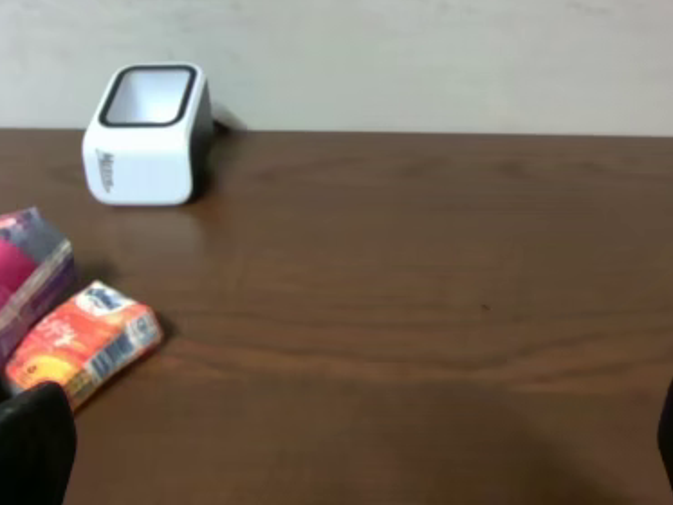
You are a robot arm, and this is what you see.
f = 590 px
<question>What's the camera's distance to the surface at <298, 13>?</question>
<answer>Close to 538mm.</answer>
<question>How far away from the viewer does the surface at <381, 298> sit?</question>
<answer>Looks like 383mm.</answer>
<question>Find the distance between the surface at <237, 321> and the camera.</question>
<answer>Approximately 370mm.</answer>
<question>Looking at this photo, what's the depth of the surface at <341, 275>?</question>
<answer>About 406mm from the camera.</answer>
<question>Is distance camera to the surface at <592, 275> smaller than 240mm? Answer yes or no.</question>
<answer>No.</answer>
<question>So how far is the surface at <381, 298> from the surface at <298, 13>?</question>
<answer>They're about 304mm apart.</answer>
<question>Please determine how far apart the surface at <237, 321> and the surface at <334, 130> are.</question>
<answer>Roughly 296mm in a straight line.</answer>
